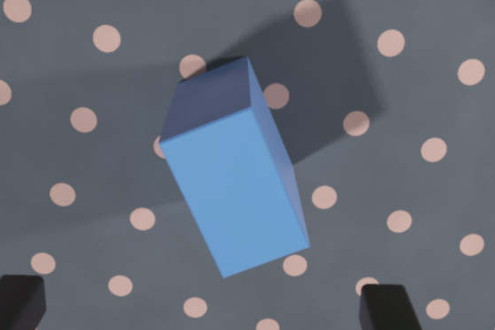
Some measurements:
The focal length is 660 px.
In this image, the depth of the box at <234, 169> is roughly 26.9 cm.
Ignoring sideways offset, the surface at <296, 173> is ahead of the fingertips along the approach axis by 23.2 cm.
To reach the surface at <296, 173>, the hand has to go right.
